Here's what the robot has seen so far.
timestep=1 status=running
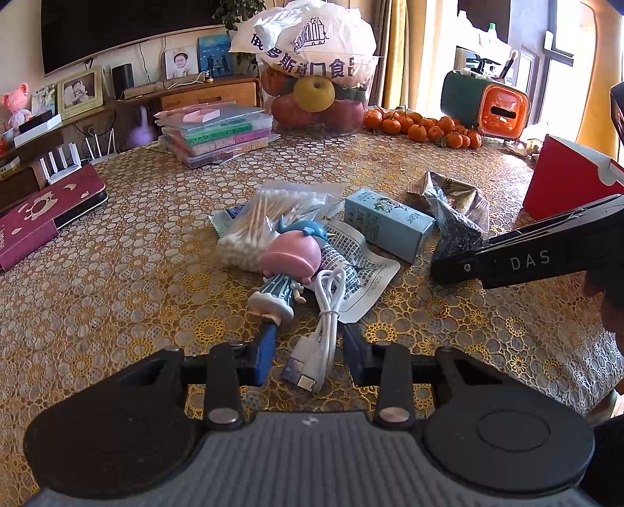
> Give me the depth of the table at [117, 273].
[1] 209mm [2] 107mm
[1]
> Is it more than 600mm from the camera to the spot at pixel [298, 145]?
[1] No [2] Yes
[1]
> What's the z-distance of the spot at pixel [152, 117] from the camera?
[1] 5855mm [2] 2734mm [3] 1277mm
[3]
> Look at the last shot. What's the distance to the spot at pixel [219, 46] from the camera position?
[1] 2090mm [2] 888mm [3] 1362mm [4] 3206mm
[3]
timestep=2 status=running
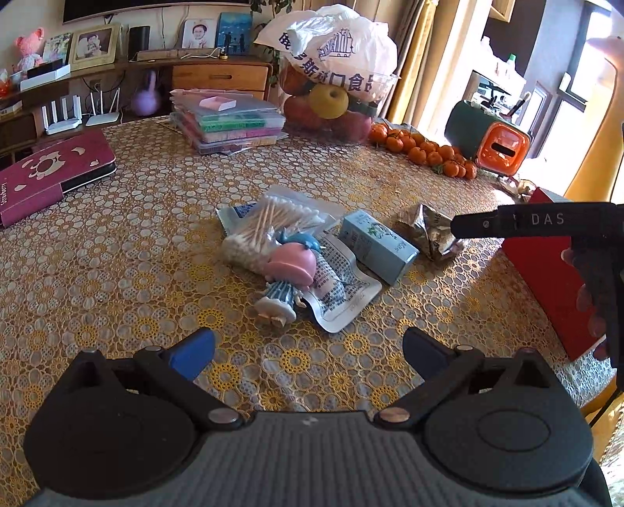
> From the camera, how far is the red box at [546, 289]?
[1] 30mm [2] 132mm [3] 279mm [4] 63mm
[3]
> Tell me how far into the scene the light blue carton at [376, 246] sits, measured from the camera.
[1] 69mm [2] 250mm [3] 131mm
[2]
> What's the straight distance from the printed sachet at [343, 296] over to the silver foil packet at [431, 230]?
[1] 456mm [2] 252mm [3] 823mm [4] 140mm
[4]
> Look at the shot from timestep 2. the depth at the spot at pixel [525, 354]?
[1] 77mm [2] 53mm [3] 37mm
[1]
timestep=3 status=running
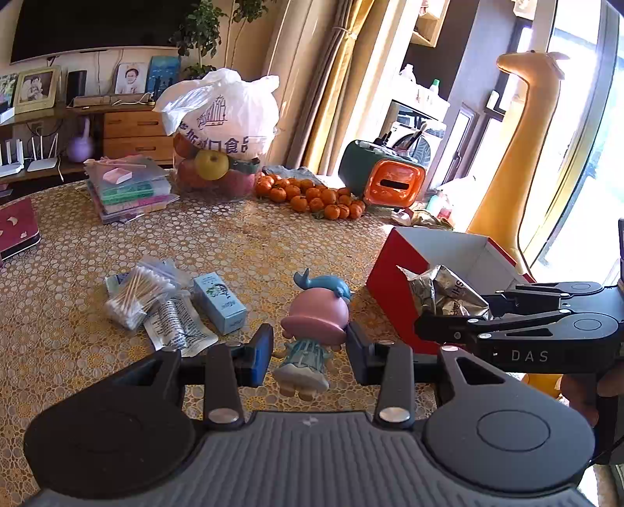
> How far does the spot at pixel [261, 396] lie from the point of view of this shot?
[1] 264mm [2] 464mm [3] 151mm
[1]
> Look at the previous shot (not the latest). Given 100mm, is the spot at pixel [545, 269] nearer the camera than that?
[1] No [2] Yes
[1]
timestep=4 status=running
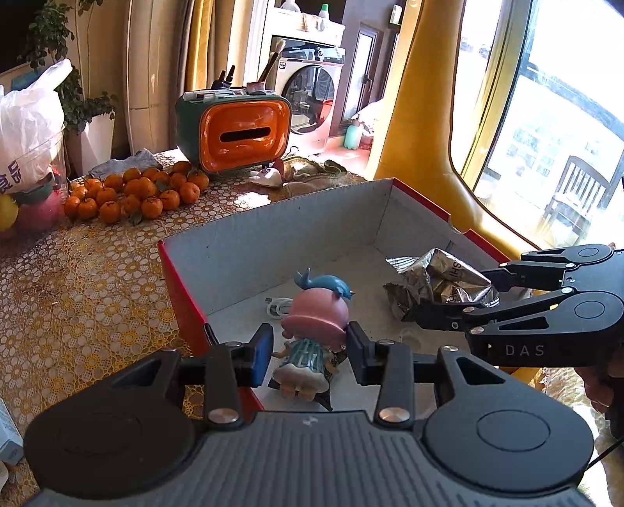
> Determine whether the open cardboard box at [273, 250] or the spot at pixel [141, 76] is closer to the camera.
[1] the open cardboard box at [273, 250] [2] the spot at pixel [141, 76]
[1]
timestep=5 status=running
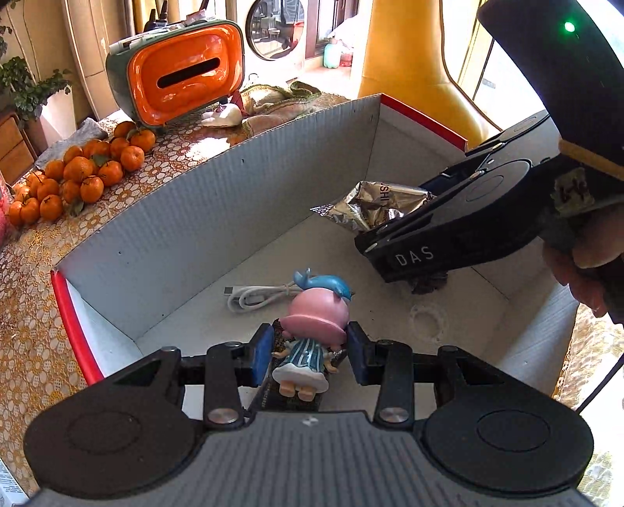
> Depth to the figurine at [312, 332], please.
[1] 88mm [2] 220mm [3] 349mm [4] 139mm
[4]
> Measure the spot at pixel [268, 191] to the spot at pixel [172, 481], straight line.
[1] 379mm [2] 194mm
[2]
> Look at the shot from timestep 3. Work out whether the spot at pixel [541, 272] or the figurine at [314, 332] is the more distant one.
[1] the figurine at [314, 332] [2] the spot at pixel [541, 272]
[2]
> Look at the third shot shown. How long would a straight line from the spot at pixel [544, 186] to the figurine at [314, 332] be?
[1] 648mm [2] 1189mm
[2]
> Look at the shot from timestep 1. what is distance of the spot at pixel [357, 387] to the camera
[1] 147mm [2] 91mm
[1]
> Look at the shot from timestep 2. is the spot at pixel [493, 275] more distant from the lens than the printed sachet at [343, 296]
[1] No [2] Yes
[2]
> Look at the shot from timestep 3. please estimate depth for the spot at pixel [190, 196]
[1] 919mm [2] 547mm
[2]
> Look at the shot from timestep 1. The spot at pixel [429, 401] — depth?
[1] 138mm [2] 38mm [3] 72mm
[1]
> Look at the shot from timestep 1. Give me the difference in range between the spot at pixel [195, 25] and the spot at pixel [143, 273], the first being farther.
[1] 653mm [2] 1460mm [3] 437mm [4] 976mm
[4]
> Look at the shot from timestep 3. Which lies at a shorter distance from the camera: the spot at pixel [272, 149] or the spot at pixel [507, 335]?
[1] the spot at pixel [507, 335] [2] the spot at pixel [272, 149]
[1]
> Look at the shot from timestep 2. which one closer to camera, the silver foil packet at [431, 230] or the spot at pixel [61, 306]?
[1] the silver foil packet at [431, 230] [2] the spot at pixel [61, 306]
[2]
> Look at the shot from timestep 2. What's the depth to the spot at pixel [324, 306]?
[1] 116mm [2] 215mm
[2]
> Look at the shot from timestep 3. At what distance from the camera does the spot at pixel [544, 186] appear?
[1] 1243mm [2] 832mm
[2]
